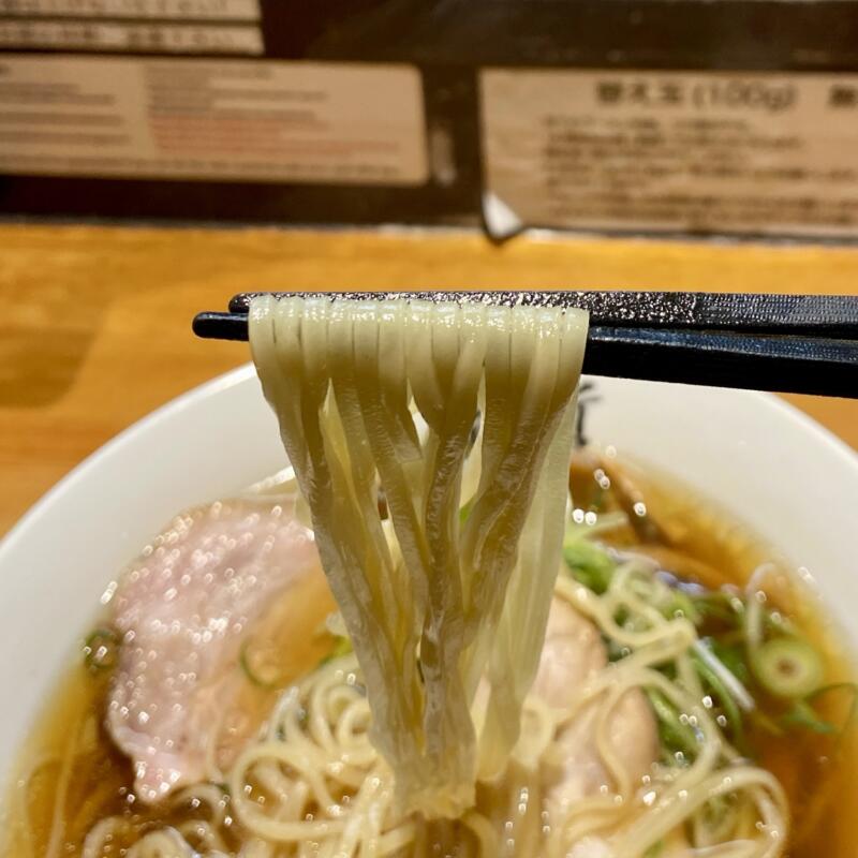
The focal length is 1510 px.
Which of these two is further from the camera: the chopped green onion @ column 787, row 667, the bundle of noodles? chopped green onion
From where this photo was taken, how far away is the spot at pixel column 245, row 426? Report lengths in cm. 37
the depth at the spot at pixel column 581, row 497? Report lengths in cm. 38
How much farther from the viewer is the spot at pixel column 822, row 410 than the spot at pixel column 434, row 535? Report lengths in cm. 13
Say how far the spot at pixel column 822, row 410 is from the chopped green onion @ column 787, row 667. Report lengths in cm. 8
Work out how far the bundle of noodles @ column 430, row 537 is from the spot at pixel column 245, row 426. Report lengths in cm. 12
